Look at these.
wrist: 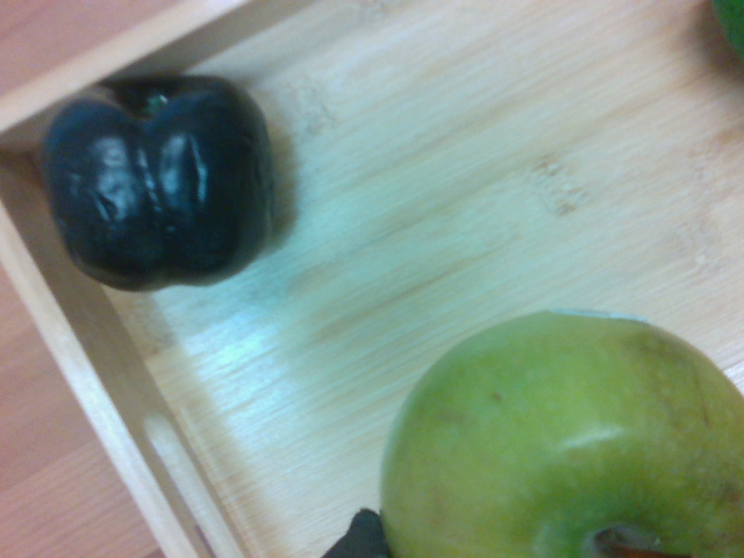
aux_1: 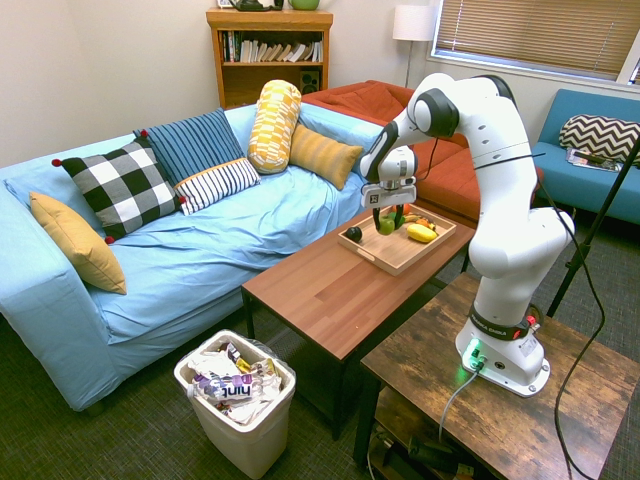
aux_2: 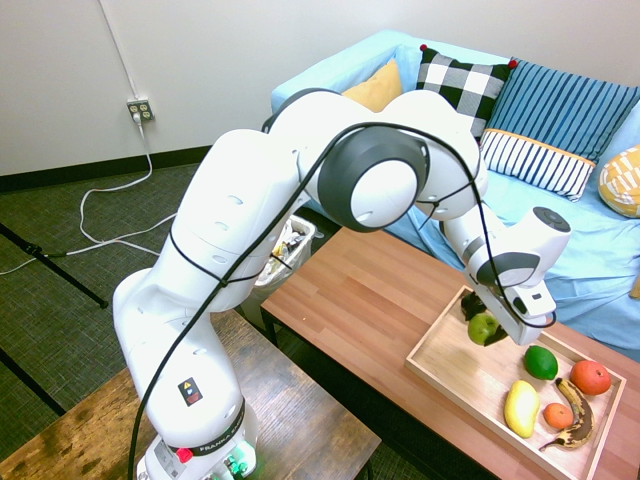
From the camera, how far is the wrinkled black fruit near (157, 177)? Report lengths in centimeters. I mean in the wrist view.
17.4 centimetres
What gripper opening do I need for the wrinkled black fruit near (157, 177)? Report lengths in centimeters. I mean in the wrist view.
5.8 centimetres
